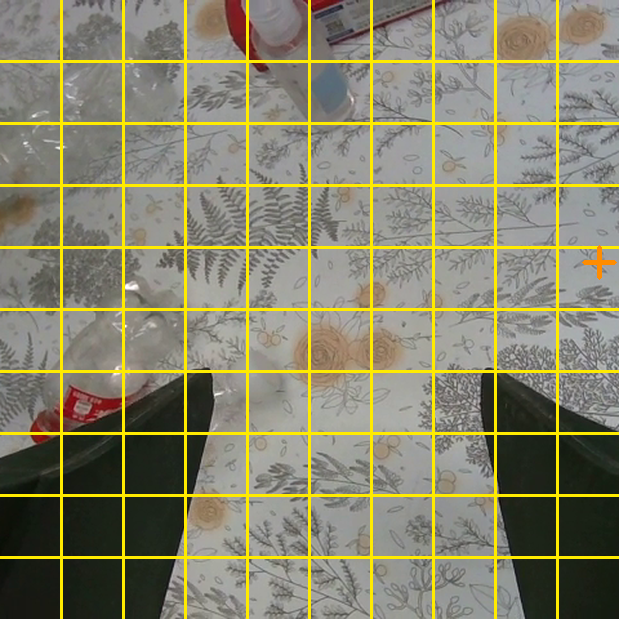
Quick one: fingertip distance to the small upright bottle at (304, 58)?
24.1cm.
